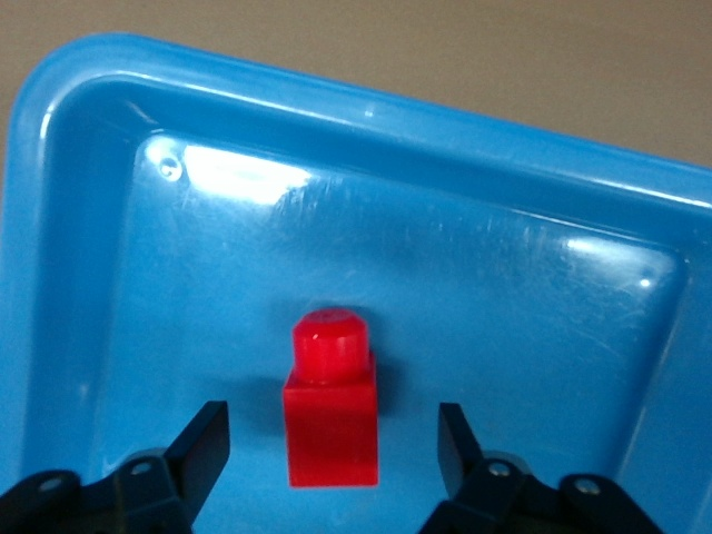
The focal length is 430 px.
Which way the small red block seen at (330, 389) moves to reach the blue tray seen at (522, 268), left or right in the image: right.
For the small red block seen at (330, 389) versus the blue tray seen at (522, 268) in the camera frame, the vertical direction is down.
